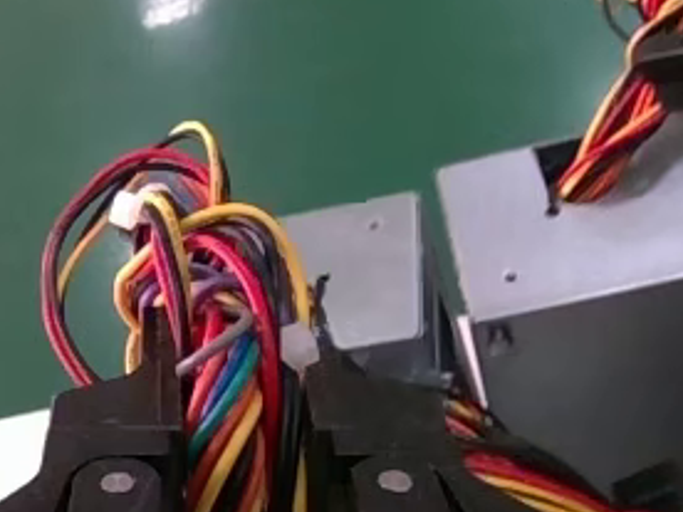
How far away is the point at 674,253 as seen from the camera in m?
0.310

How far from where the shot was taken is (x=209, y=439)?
13.5 cm

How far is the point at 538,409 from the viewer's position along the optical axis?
0.336 metres

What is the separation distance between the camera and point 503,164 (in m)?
0.347

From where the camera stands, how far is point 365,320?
0.316 metres

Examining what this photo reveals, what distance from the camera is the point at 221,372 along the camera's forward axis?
5.54 inches

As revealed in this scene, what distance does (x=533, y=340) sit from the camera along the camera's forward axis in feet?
1.040

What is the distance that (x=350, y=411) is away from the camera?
0.128m

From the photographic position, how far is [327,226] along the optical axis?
34.4cm
